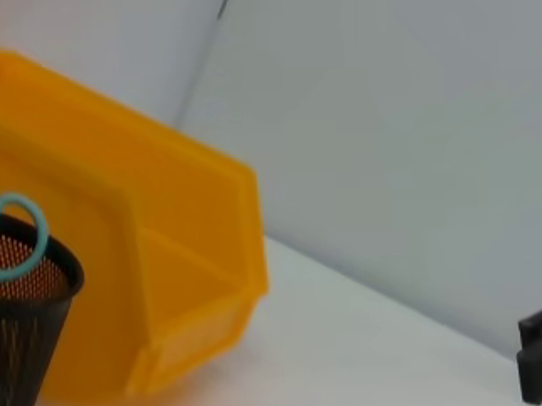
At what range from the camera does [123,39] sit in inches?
29.83

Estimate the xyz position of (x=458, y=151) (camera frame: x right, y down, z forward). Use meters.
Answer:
(0.153, -0.042, 0.841)

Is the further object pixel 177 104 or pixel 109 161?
pixel 177 104

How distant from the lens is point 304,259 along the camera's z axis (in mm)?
868

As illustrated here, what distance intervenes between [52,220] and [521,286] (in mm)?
484

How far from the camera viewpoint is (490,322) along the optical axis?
85.5 cm

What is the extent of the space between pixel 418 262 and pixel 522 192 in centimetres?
10.3

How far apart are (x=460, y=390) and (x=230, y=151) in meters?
0.302

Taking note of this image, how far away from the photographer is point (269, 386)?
0.609 m

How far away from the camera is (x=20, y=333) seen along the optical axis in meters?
0.352

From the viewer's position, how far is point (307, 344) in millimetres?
691

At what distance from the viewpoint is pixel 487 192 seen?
83.9 cm

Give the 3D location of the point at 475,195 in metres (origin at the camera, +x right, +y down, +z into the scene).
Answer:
(0.166, -0.006, 0.842)

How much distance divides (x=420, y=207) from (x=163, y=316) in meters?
0.333

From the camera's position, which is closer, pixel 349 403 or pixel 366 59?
pixel 349 403

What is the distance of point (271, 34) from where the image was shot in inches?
34.53

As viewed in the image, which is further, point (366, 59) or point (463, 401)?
point (366, 59)

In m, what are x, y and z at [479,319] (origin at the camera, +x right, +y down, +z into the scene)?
(0.170, 0.096, 0.857)

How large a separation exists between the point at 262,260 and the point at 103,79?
246mm

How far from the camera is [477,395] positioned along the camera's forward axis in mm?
725

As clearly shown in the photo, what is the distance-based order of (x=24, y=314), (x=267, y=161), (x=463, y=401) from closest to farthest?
1. (x=24, y=314)
2. (x=463, y=401)
3. (x=267, y=161)

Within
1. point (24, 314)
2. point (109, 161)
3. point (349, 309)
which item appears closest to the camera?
point (24, 314)

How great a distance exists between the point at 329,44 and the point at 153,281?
347mm
